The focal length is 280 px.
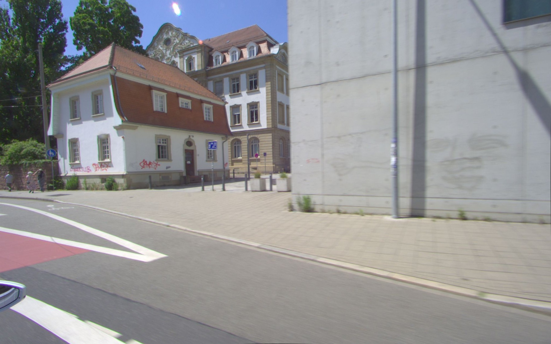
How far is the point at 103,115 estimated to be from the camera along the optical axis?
2021 cm

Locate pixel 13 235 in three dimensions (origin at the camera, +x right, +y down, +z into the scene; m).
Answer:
(-6.52, 1.38, 6.99)

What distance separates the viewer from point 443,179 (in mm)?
7149

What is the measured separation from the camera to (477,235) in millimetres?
5738

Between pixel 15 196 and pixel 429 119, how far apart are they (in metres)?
24.6

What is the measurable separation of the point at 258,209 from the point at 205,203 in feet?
10.5

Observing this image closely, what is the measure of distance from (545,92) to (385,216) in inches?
171

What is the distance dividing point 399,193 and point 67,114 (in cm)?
2553

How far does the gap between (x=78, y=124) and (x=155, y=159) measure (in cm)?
680

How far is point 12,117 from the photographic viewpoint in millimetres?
30531

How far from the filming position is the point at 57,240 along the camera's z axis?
640cm

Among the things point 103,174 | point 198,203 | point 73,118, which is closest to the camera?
point 198,203

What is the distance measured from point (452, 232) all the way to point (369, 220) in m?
1.96

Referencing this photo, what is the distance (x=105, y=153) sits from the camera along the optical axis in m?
20.7

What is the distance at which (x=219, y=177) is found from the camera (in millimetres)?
27659

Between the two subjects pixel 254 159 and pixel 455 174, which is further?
pixel 254 159

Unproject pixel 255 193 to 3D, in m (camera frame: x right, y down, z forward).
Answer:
(-1.02, 0.78, 14.30)

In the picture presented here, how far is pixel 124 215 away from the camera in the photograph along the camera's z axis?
10390 millimetres

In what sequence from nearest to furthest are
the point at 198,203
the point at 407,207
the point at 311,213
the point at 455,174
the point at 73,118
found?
the point at 455,174
the point at 407,207
the point at 311,213
the point at 198,203
the point at 73,118

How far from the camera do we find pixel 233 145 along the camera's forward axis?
41466 millimetres

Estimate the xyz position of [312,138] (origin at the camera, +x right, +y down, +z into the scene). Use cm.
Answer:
(115, -115, 876)

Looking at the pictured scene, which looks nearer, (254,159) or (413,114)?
(413,114)
